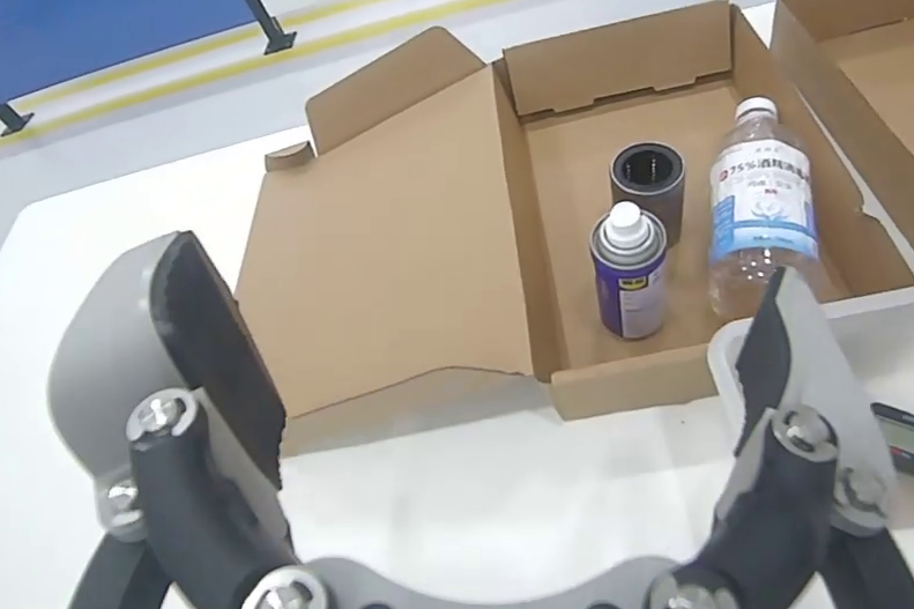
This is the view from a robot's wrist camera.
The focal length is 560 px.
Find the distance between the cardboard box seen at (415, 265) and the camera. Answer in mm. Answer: Maybe 407 mm.
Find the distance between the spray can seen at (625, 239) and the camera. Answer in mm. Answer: Maybe 308 mm.
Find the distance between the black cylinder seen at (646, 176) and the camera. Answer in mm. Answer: Maybe 401 mm.
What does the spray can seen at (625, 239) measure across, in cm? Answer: It measures about 3.9 cm.
